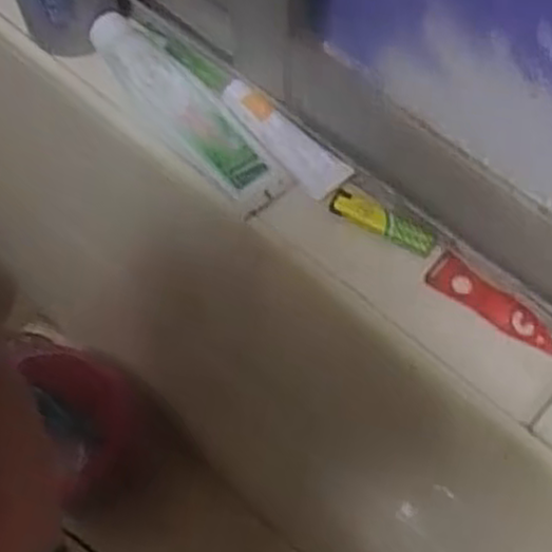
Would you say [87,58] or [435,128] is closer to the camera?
[435,128]

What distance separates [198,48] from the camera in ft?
2.096

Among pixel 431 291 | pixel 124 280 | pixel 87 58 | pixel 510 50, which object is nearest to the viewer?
pixel 510 50

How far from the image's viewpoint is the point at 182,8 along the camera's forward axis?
0.662m

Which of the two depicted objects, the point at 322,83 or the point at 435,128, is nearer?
the point at 435,128

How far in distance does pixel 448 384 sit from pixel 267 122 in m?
0.229

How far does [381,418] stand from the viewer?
2.376 feet

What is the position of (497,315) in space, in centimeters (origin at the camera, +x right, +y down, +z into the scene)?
(15.4, 2.7, 55.3)

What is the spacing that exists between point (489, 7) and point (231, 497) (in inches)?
39.38

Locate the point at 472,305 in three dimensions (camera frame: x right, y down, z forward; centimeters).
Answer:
(13.7, 2.1, 55.7)

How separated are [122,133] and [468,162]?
10.62 inches

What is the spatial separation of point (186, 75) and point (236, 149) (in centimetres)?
7.0

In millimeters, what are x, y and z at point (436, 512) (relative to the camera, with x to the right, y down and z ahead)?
(158, 233, 778)

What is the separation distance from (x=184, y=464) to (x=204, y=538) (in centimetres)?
12.1

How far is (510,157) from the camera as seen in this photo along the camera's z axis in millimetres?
485

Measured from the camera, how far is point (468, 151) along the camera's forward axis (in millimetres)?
504

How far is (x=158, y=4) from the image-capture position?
0.661 meters

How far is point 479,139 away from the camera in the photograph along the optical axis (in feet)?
1.619

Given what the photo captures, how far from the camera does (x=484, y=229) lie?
53.8 centimetres

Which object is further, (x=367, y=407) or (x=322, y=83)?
(x=367, y=407)

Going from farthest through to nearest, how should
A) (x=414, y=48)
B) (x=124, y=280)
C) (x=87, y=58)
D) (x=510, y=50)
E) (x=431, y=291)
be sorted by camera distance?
1. (x=124, y=280)
2. (x=87, y=58)
3. (x=431, y=291)
4. (x=414, y=48)
5. (x=510, y=50)

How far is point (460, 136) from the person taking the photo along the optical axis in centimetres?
50.2

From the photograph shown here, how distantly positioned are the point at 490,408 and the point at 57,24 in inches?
16.05
